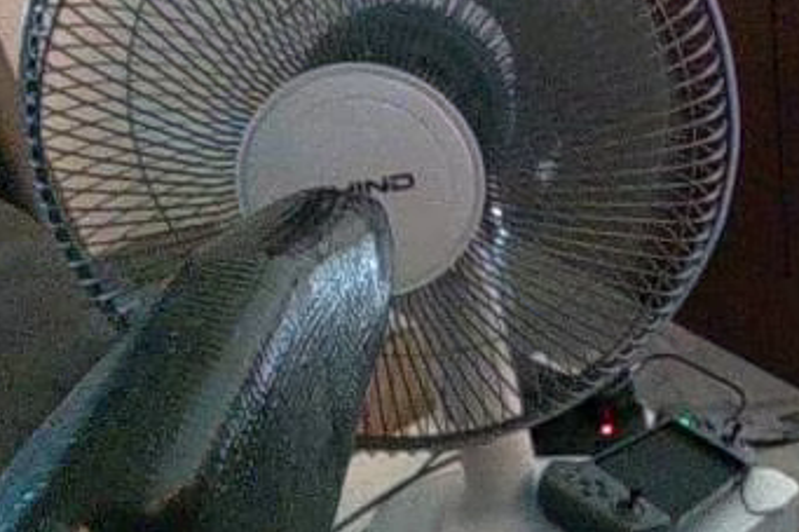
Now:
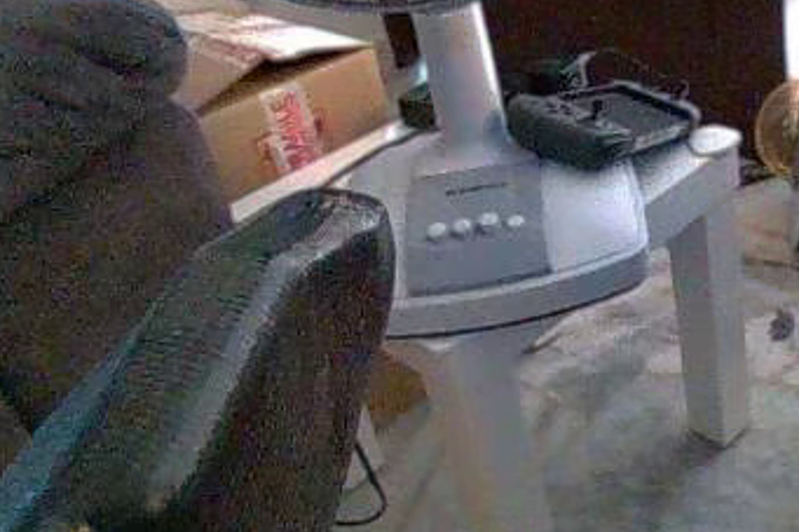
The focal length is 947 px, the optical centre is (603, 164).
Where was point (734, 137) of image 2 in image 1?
[792, 489]
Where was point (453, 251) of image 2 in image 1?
out of view
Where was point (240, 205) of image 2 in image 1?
hidden
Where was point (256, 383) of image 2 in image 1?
on the gripper
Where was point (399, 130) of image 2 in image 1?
hidden
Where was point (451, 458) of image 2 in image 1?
out of view
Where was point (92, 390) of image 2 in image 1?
on the gripper
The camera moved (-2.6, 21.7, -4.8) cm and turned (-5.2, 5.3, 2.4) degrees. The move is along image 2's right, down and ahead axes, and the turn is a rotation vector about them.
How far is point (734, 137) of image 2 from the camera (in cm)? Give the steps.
Same point in image 1: (792, 489)
Lens distortion: small
Corrected for the turn = (792, 489) rotated by (5.2, -5.3, -2.4) degrees = (710, 386)
Shift in y = 386 - 137 = 249 px
Pixels from centre = 386 - 164 = 222 px
Depth = (focal length · move down - pixels from centre · move ahead) / shift = (947 · 21.7 - 222 · (-4.8)) / 249 = (20549.9 - (-1065.6)) / 249 = 21615.5 / 249 = 86.8 cm
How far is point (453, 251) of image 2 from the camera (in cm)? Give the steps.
Same point in image 1: out of view, so can't triangulate
Depth ≈ 66.9 cm
